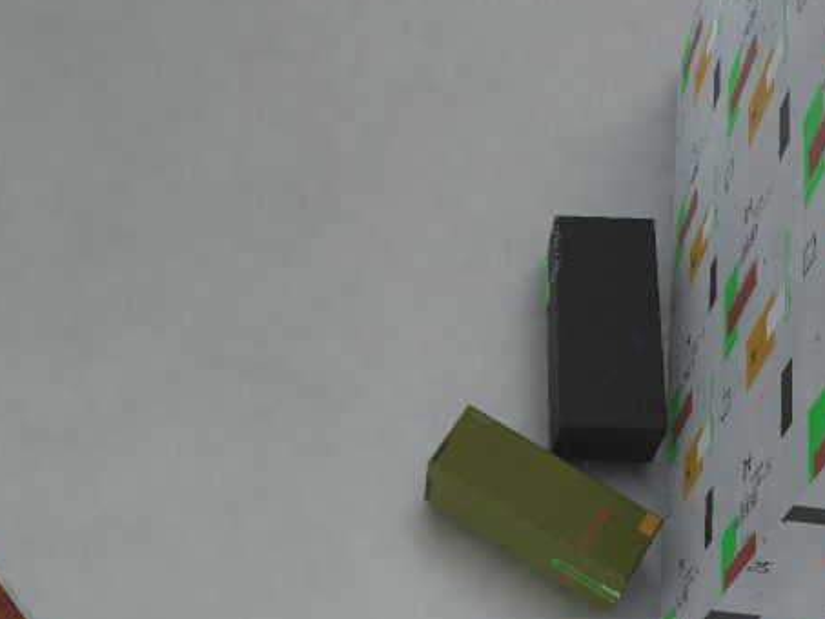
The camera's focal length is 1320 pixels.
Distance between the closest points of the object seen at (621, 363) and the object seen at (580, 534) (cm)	1.0
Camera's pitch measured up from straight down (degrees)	30
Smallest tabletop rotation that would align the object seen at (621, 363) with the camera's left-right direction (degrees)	89
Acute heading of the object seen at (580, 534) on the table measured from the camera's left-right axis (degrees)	33
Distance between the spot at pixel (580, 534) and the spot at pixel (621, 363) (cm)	5.7
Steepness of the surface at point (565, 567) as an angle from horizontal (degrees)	90
